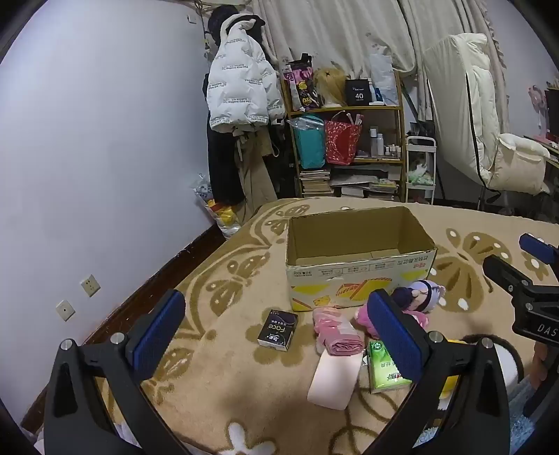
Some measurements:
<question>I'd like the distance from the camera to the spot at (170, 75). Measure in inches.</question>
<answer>Around 38.8 in.</answer>
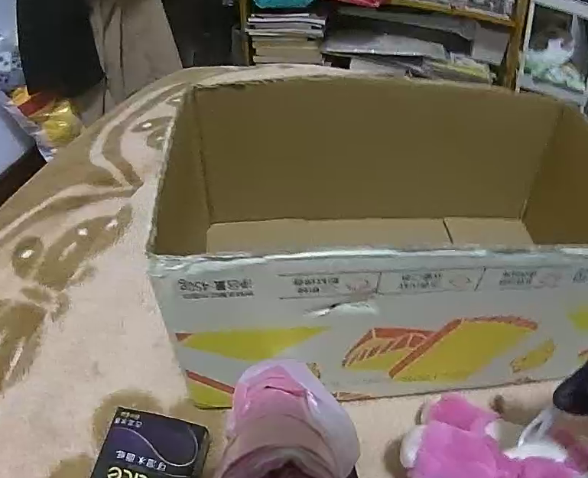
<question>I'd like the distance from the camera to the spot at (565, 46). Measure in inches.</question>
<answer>Around 39.1 in.</answer>
